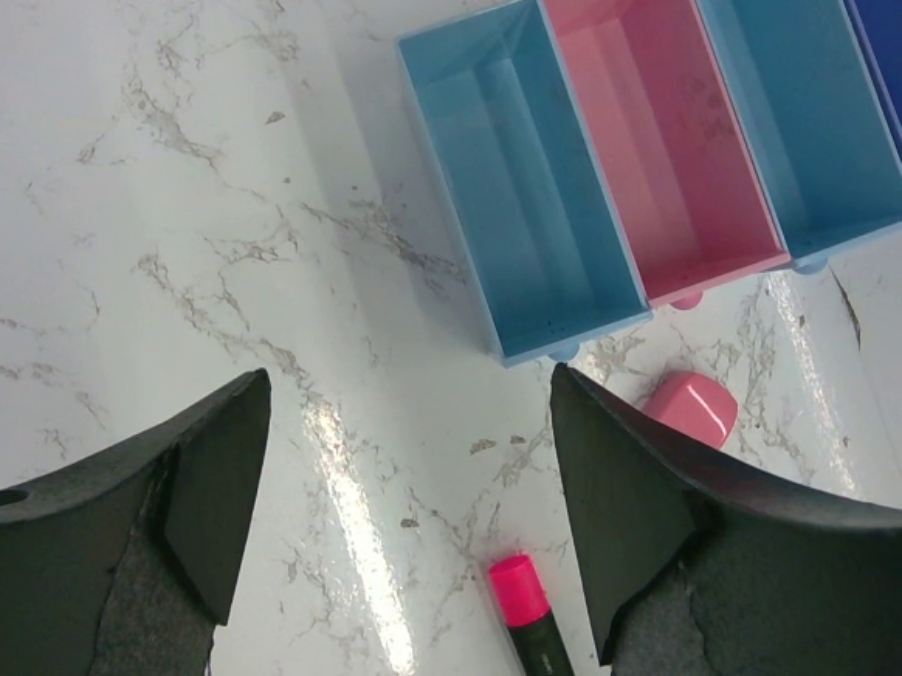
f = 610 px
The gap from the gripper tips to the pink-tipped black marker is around 25.3 cm.
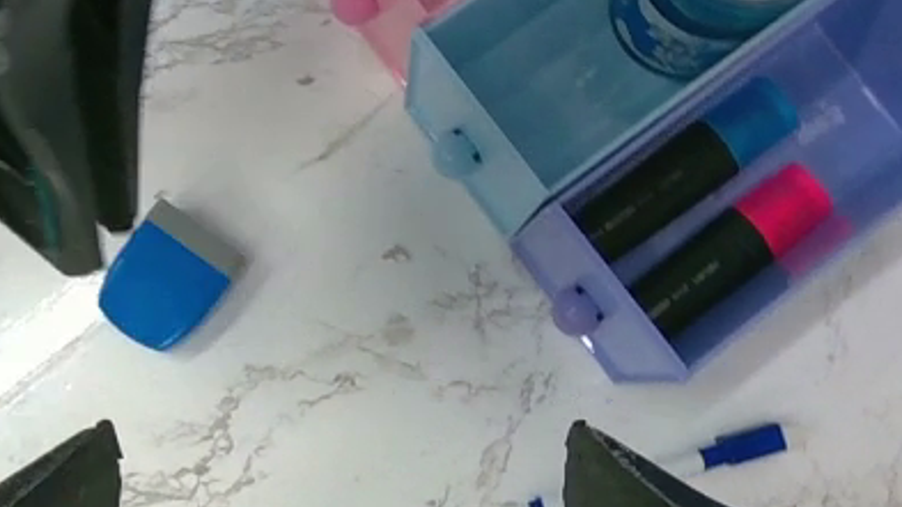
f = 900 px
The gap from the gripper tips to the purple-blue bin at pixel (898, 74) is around 32.9 cm.
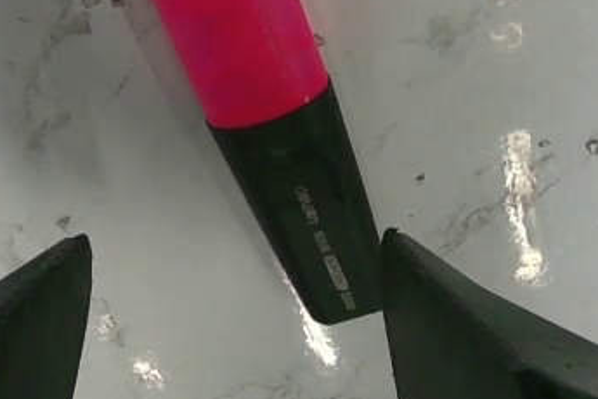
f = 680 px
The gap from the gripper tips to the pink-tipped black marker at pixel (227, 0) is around 5.5 cm.
